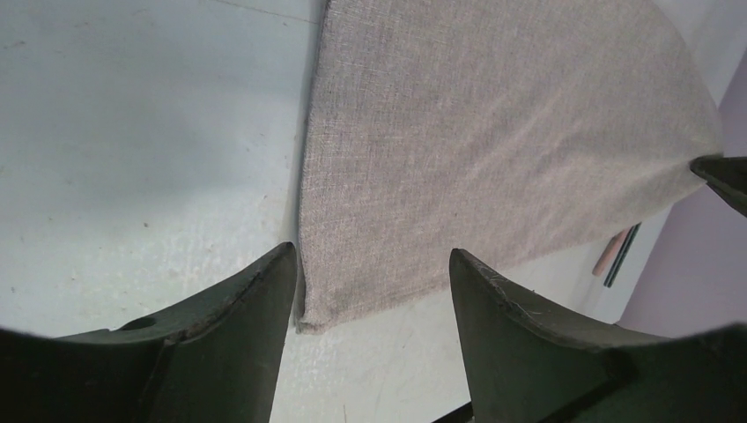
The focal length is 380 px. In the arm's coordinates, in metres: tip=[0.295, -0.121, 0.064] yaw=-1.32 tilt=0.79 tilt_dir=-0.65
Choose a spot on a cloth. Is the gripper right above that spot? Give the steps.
Cloth: at (514, 118)
Spot straight below the gripper: (304, 213)
Offset right in the image ≈ 0.173 m
Offset up in the image ≈ 0.027 m
Image right, in the arm's axes = (cos(yaw), sin(yaw)) = (cos(-1.32), sin(-1.32)) = (0.248, -0.969)
Image up, in the arm's axes = (-sin(yaw), cos(yaw)) = (0.969, 0.248)
Move = offset right * image right + offset up * image up = 0.173 * (0.248, -0.969) + 0.027 * (0.969, 0.248) = (0.069, -0.161) m
Target = tip + move = (0.295, -0.121) + (0.069, -0.161) = (0.364, -0.282) m
Length of the move = sqrt(0.069^2 + (-0.161)^2) = 0.175 m
Lined up (within 0.02 m)? 0.175 >= 0.02, so no
